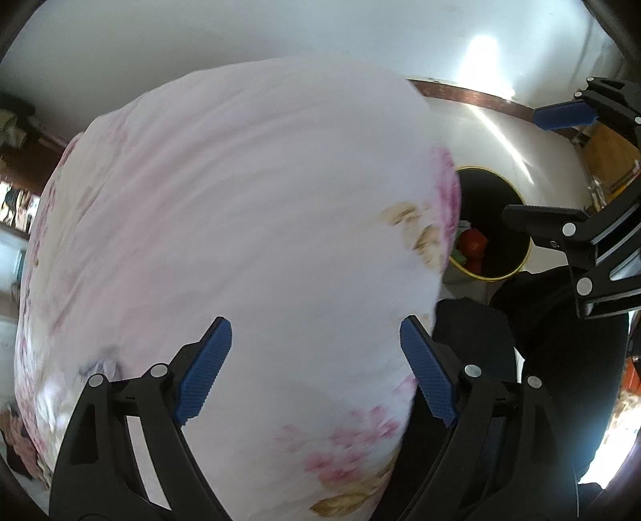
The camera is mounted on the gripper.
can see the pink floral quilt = Y.
